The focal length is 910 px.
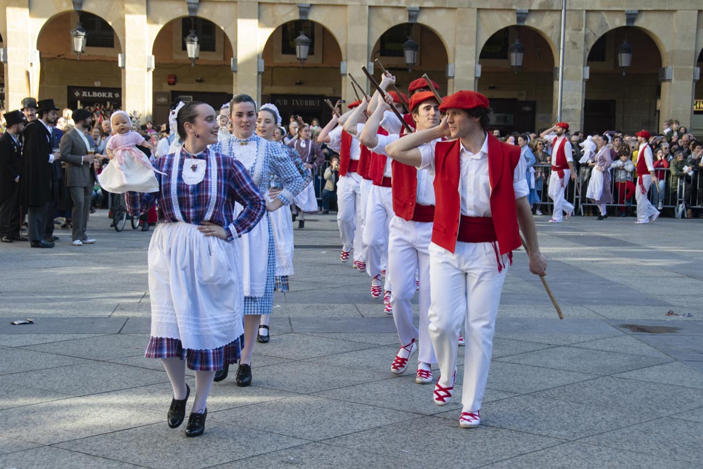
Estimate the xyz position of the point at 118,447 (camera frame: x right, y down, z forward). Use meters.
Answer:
(-1.23, 1.13, 4.82)

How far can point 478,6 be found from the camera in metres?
30.3

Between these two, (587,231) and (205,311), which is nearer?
(205,311)

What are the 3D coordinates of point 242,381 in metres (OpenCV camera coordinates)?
(-0.73, 0.99, 6.10)

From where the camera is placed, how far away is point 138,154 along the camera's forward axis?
4871 millimetres

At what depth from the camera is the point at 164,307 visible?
491 centimetres

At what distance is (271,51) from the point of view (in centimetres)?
3412

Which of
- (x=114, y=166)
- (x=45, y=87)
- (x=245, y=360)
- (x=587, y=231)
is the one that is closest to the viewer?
(x=114, y=166)

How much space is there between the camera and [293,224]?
18.8m

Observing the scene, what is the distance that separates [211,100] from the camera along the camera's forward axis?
114 feet

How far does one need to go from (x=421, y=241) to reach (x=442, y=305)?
1163 millimetres

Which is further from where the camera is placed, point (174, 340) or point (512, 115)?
point (512, 115)

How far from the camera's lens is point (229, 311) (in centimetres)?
504

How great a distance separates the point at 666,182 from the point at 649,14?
10.5 metres

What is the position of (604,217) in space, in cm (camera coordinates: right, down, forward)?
(601, -41, 2164)

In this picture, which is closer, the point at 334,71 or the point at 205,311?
the point at 205,311

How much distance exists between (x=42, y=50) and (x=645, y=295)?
91.6 feet

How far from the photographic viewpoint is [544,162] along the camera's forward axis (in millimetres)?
23125

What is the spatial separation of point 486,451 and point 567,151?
16.6 m

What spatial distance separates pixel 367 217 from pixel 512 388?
300 centimetres

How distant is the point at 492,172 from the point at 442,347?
1.15 m

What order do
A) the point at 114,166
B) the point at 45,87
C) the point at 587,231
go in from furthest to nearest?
the point at 45,87 > the point at 587,231 > the point at 114,166

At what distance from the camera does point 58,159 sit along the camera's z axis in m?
14.1
